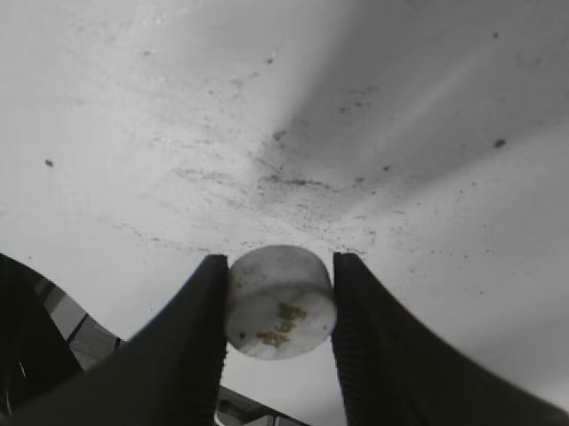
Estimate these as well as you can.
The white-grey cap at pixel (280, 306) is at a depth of 10.3 centimetres.
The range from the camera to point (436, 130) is 11.6 centimetres.
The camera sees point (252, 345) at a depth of 10.6 centimetres.
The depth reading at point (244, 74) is 11.4 centimetres.
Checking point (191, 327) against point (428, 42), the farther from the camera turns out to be point (428, 42).
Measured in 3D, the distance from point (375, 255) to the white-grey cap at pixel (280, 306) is 5.8 centimetres.
